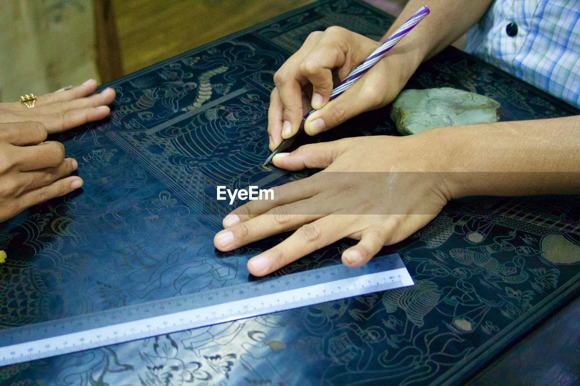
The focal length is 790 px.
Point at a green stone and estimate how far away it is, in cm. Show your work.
Position in the image: (441, 110)
Edges: (391, 112), (499, 107)
Span in pixels = √((499 − 391)² + (112 − 107)²) = 108 px
Physical span ≈ 7.9 cm
Distance from the camera = focal length × physical span ÷ span in pixels = 790 × 7.9 ÷ 108 = 57.8 cm
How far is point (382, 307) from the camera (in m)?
0.475
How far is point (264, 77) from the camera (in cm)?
63.8
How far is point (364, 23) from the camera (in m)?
0.698
